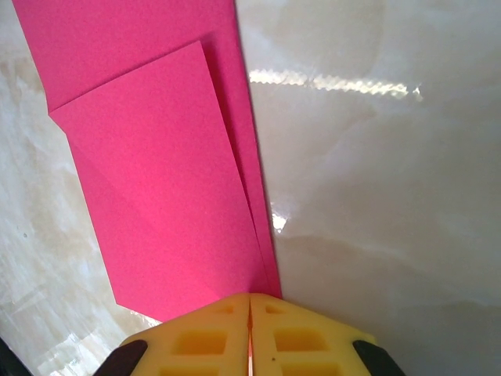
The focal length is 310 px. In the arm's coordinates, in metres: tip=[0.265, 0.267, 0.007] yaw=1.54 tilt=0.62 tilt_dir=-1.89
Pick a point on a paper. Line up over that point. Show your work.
Paper: pixel (86, 43)
Going straight down, the gripper lands at: (252, 307)
Error right in the image ~ -0.058 m
Error up in the image ~ 0.078 m
Image right, in the arm's axes = (cos(yaw), sin(yaw)) = (cos(1.54), sin(1.54)) = (0.031, 1.000)
Image up, in the arm's axes = (-sin(yaw), cos(yaw)) = (-1.000, 0.031)
Move = error right * image right + error up * image up = -0.058 * (0.031, 1.000) + 0.078 * (-1.000, 0.031) = (-0.080, -0.056) m
Goal = tip + move = (0.265, 0.267) + (-0.080, -0.056) = (0.185, 0.211) m
Length of the move = sqrt((-0.080)**2 + (-0.056)**2) = 0.098 m
Lined up before moving (within 0.02 m)? 0.098 >= 0.02, so no
